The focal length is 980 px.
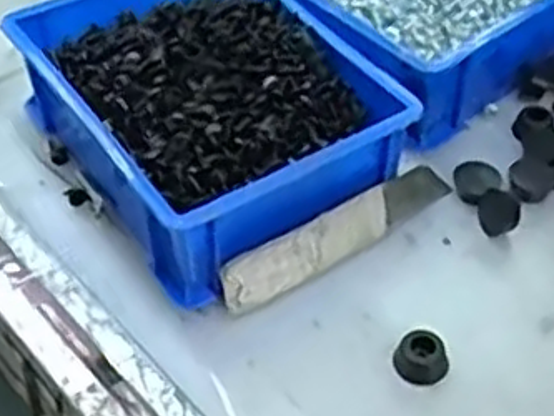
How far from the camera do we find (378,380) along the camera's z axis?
0.444 metres

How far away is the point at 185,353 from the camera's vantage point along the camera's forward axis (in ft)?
1.479

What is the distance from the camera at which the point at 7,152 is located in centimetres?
54.5

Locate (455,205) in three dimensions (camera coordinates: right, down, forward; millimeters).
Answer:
(94, -1, 516)

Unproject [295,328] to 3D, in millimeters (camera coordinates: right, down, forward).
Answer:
(9, 57, 464)

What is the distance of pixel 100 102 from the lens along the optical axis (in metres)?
0.492

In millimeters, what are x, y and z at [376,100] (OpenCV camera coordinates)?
(52, -56, 509)

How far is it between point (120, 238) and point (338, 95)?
134mm

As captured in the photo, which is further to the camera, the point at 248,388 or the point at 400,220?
the point at 400,220

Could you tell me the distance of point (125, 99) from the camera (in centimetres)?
48.9

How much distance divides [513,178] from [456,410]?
14.4cm

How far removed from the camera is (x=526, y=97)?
0.568 m

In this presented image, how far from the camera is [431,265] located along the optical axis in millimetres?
489

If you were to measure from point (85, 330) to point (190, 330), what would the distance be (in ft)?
0.160

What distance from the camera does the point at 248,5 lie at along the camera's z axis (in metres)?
0.522

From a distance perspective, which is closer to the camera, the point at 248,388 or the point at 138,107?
the point at 248,388

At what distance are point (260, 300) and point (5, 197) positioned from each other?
0.154m

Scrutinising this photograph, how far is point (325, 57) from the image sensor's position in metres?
0.504

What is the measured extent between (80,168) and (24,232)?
0.051 m

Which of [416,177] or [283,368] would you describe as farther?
[416,177]

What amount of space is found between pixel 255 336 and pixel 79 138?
167mm
